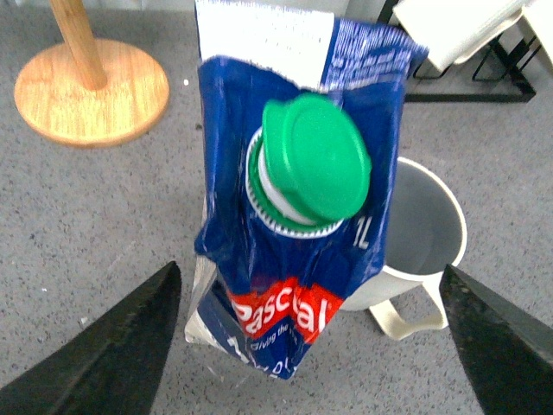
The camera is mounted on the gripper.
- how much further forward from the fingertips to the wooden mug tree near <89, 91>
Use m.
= 0.25
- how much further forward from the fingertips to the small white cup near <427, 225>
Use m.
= 0.12
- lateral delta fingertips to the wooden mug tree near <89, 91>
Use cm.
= left: 18
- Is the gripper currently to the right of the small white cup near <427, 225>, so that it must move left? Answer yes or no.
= No
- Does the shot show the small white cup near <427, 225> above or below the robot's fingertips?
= Above
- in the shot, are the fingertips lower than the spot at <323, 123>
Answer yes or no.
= Yes
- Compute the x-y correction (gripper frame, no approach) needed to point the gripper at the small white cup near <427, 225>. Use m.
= right: 0.09 and down: 0.05
